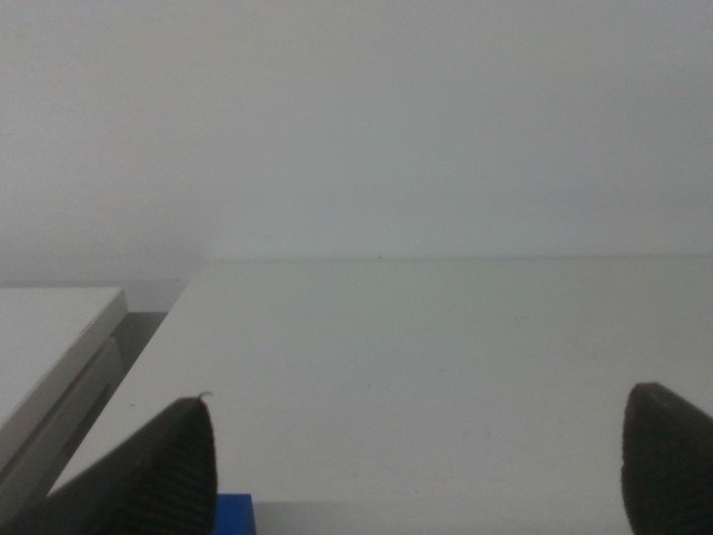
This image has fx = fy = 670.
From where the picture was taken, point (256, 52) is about 0.58 m away.
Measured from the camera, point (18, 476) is 0.45 m away.
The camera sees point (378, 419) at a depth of 0.43 m.
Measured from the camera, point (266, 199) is 0.63 m away.
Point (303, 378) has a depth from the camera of 0.48 m.
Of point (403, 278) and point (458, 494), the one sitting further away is point (403, 278).
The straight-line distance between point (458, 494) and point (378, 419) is 0.08 m.
